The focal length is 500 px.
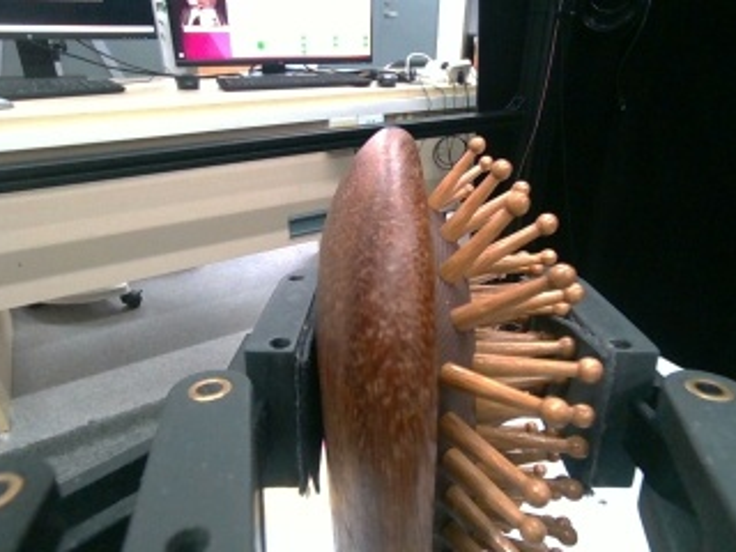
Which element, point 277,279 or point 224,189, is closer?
point 224,189

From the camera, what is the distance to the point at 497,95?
1.241 m

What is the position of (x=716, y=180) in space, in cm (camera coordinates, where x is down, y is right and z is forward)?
(-21.4, 78.1, 109.3)

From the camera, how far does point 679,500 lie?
67 millimetres

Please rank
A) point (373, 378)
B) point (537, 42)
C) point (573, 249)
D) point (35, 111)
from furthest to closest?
point (573, 249), point (537, 42), point (35, 111), point (373, 378)

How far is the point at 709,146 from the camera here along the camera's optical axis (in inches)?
42.85

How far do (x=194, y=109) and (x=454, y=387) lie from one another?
120.5 centimetres

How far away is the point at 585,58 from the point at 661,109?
8.54 inches

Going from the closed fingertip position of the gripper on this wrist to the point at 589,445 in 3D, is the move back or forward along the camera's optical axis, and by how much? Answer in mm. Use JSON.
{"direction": "back", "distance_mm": 32}

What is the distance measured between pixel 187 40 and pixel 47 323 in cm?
102.7

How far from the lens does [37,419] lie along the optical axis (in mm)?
1296

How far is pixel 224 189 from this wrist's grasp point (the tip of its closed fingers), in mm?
1251

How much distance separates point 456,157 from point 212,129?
78.0 centimetres

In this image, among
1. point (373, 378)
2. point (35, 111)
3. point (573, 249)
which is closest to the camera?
point (373, 378)

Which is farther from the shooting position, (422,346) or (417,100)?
(417,100)

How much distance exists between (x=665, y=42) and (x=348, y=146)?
0.769 meters

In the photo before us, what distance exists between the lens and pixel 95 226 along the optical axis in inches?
46.08

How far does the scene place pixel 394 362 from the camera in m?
0.065

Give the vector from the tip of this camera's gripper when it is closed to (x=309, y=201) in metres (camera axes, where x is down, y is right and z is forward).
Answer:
(-0.220, -0.177, 1.308)

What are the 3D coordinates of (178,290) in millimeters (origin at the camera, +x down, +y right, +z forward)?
(55, -701, 1858)

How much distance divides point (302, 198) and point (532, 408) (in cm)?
136.5

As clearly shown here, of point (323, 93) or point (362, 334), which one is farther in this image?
point (323, 93)

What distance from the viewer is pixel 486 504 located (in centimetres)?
7.8

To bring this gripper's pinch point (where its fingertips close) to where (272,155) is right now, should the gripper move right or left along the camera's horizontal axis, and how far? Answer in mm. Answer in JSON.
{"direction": "left", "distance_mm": 195}

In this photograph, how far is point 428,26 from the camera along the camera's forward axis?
468.1 cm

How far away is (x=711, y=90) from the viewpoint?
3.452 ft

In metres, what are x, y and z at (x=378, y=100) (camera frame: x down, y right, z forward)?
(-0.474, 0.029, 1.340)
